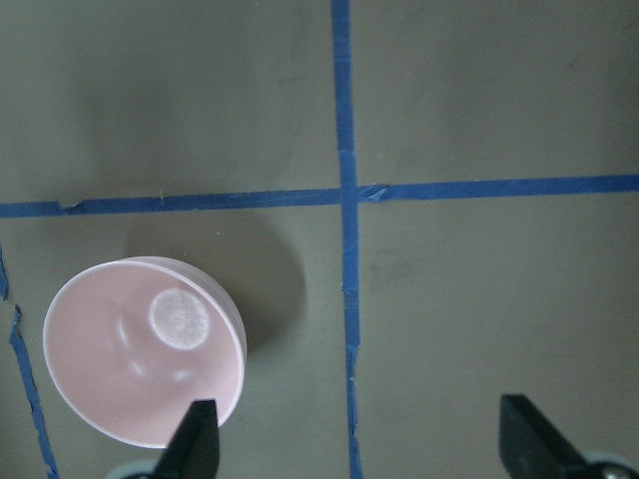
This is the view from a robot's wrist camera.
Query: Estimate the camera's range to the spot at pixel (599,363). (in m)
Result: Close to 0.364 m.
Query: Let me know the depth of the spot at pixel (313,227). (in m)
Result: I'd say 0.351 m.
Query: Camera-wise, the spot at pixel (172,214) or the spot at pixel (1,407), which is closer?
Result: The spot at pixel (172,214), it seems.
Query: Which of the spot at pixel (263,420) and the spot at pixel (543,97) is at the greater distance from the camera?
Result: The more distant is the spot at pixel (263,420).
Query: Taking depth into account, what's the distance between the spot at pixel (1,407) and the spot at pixel (89,50)? (in m)
Result: It's about 0.320 m.
